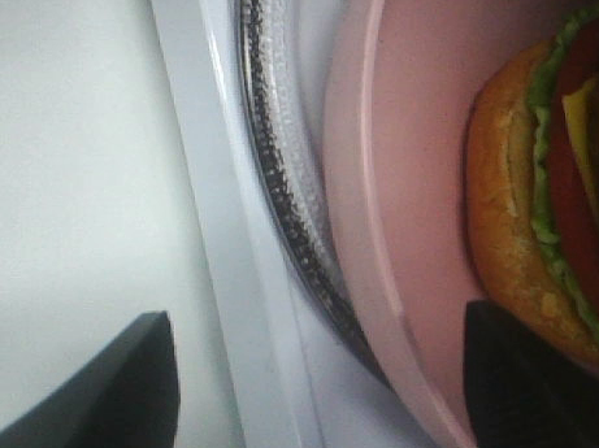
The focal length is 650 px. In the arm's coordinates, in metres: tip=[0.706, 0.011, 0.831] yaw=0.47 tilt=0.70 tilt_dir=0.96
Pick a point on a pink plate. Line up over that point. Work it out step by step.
Pink plate: pixel (416, 153)
Where the gripper would land: (125, 274)
Error right in the picture ~ 0.075 m
Error up in the picture ~ 0.036 m
Picture right, in the arm's axes = (cos(yaw), sin(yaw)) = (cos(0.47), sin(0.47)) = (0.892, 0.453)
Picture up, in the arm's axes = (-sin(yaw), cos(yaw)) = (-0.453, 0.892)
Move = error right * picture right + error up * picture up = 0.075 * (0.892, 0.453) + 0.036 * (-0.453, 0.892) = (0.051, 0.066) m
New position = tip + move = (0.706, 0.011) + (0.051, 0.066) = (0.757, 0.077) m
Distance to move = sqrt(0.051**2 + 0.066**2) = 0.083 m
Lined up before the move (within 0.02 m)? 0.083 >= 0.02, so no
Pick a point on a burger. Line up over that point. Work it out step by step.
Burger: pixel (597, 208)
Where the gripper would land: (125, 274)
Error right in the picture ~ 0.099 m
Error up in the picture ~ 0.022 m
Picture right, in the arm's axes = (cos(yaw), sin(yaw)) = (cos(0.47), sin(0.47)) = (0.892, 0.453)
Picture up, in the arm's axes = (-sin(yaw), cos(yaw)) = (-0.453, 0.892)
Move = error right * picture right + error up * picture up = 0.099 * (0.892, 0.453) + 0.022 * (-0.453, 0.892) = (0.078, 0.064) m
New position = tip + move = (0.706, 0.011) + (0.078, 0.064) = (0.784, 0.075) m
Distance to move = sqrt(0.078**2 + 0.064**2) = 0.101 m
Lined up before the move (within 0.02 m)? 0.101 >= 0.02, so no
